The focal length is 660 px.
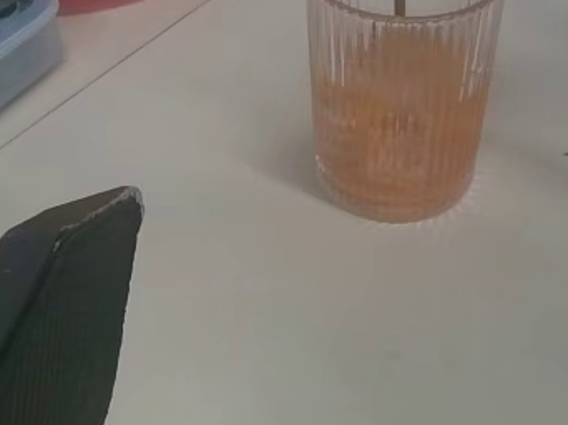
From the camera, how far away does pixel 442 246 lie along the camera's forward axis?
0.248m

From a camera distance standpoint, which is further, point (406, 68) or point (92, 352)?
point (406, 68)

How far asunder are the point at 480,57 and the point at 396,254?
79 millimetres

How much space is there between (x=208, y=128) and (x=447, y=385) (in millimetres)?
160

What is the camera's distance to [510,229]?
0.251m

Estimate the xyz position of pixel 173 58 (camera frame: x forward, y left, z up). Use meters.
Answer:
(0.349, 0.060, 0.083)

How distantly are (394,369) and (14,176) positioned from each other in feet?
0.616

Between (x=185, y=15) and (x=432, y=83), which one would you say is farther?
(x=185, y=15)

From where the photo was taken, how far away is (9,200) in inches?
11.27

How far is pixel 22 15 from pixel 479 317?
25.7 cm

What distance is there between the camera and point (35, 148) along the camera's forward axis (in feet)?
1.010

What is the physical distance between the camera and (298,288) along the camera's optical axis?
24.1cm

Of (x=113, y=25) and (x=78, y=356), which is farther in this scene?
(x=113, y=25)

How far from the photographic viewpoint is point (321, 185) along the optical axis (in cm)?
27.2

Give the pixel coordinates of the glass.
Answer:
(406, 73)

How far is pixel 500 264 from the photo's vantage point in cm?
24.0

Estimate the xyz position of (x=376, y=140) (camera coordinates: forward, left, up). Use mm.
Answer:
(231, -32, 26)

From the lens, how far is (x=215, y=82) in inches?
13.08
